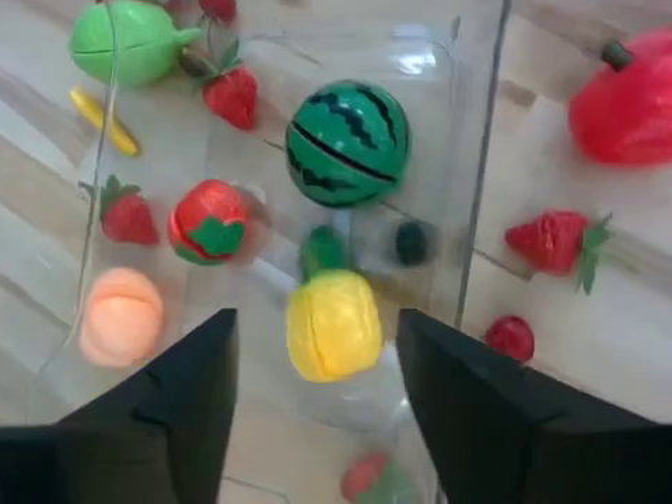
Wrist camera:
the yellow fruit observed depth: 8.5 inches.
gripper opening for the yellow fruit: 1.9 inches.
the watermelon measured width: 2.2 inches.
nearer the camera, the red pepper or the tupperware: The red pepper.
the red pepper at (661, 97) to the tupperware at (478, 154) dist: 3.2 inches.
